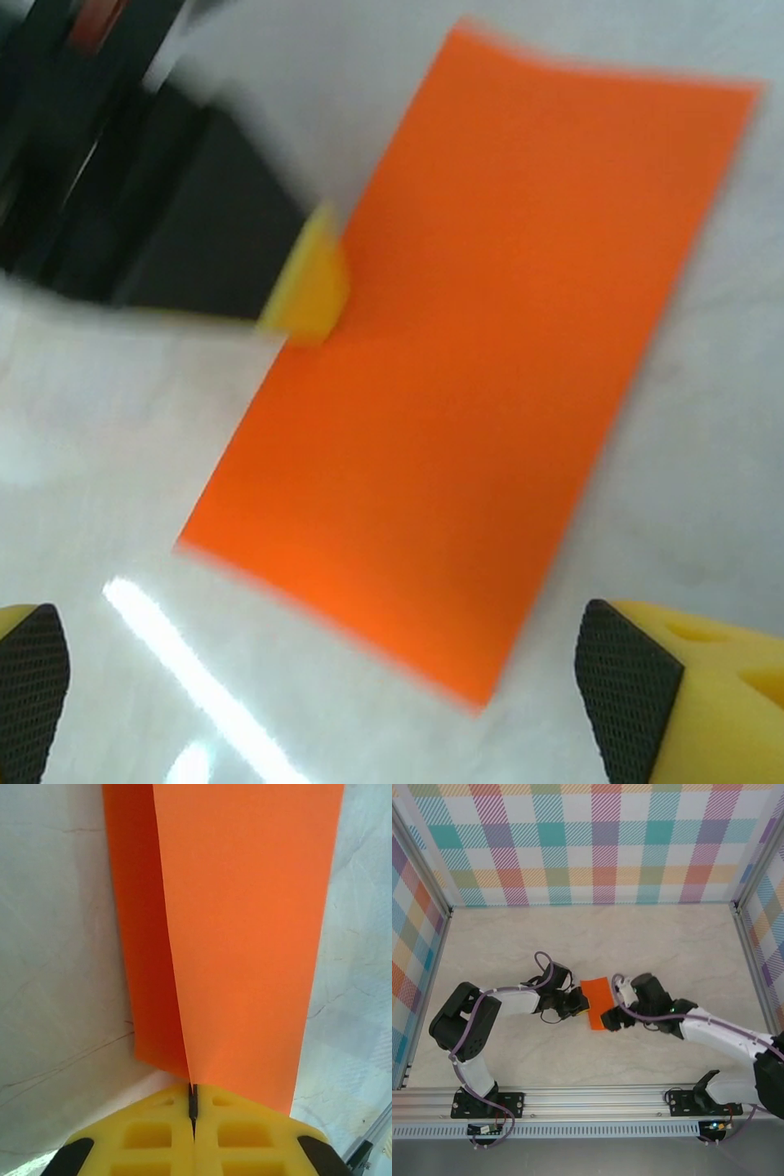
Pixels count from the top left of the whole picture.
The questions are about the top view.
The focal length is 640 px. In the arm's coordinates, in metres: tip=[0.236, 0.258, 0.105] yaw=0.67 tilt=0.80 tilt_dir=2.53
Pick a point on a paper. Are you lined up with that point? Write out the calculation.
Paper: at (482, 392)
Where the gripper would land, going straight down: (416, 613)
Offset right in the image ~ 0.023 m
Offset up in the image ~ 0.062 m
Image right, in the arm's axes = (cos(yaw), sin(yaw)) = (cos(0.67), sin(0.67)) = (0.784, 0.621)
Image up, in the arm's axes = (-sin(yaw), cos(yaw)) = (-0.621, 0.784)
Move = offset right * image right + offset up * image up = 0.023 * (0.784, 0.621) + 0.062 * (-0.621, 0.784) = (-0.020, 0.063) m
Target = tip + move = (0.236, 0.258) + (-0.020, 0.063) = (0.216, 0.321) m
Length of the move = sqrt((-0.020)**2 + 0.063**2) = 0.066 m
Lined up (within 0.02 m)? 0.066 >= 0.02, so no
